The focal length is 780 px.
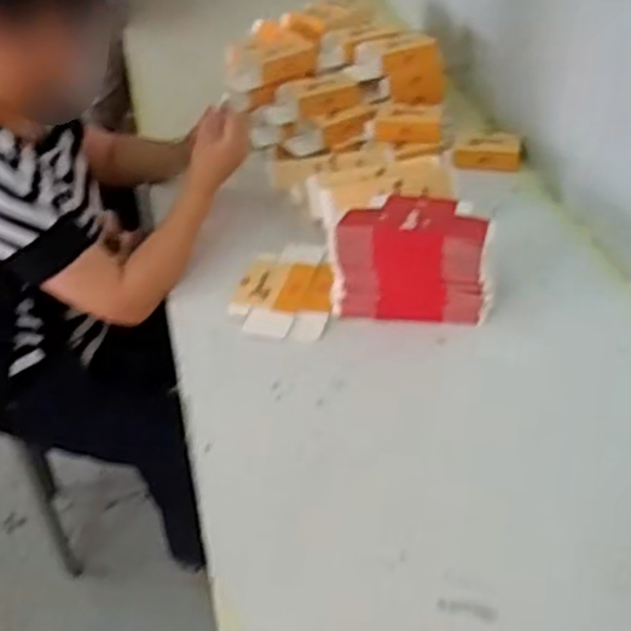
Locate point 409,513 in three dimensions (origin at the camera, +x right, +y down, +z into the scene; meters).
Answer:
(0.110, 0.231, 0.885)

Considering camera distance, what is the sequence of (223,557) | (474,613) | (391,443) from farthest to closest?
(391,443) → (223,557) → (474,613)

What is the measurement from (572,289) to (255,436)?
549 mm

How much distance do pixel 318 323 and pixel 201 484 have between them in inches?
12.57

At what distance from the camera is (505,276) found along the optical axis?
4.095ft

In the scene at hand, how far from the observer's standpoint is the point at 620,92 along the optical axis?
4.024 feet

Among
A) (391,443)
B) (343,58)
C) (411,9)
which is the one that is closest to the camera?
(391,443)

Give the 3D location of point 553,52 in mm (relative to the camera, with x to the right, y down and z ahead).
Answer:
(419, -457, 1401)

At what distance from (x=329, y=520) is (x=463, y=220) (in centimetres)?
45.7

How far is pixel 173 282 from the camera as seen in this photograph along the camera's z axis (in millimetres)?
1236

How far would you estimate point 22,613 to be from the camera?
64.07 inches

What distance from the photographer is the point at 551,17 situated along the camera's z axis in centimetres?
140.5

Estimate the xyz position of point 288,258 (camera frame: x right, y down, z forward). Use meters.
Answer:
(-0.042, -0.089, 1.271)

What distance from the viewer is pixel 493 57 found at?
5.245 ft

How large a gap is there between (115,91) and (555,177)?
1.291 m

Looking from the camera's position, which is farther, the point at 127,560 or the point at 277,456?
the point at 127,560

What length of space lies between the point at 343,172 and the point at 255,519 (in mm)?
660

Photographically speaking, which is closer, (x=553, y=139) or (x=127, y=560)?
(x=553, y=139)

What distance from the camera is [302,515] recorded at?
90.0 centimetres

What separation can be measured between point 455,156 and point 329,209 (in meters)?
0.335

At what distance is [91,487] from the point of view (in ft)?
6.324

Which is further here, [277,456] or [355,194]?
[355,194]

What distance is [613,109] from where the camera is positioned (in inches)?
48.90
